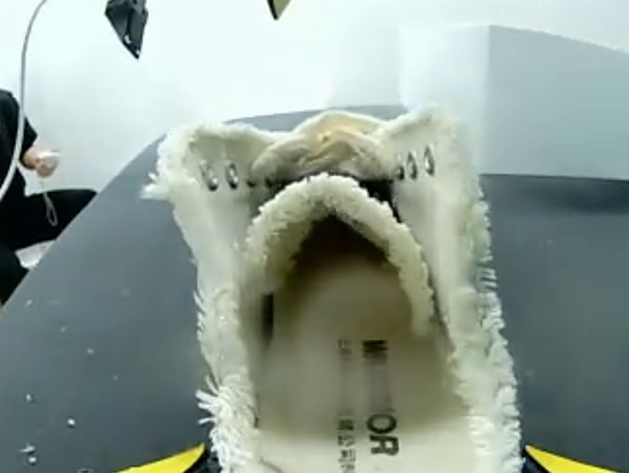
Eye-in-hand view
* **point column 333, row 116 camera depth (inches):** 7
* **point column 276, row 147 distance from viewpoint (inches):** 7
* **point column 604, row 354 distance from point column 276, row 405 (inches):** 6
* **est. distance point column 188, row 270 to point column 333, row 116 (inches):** 5
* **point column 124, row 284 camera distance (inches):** 10
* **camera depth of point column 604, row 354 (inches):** 6
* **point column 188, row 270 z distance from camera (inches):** 10
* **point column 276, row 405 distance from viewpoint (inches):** 5
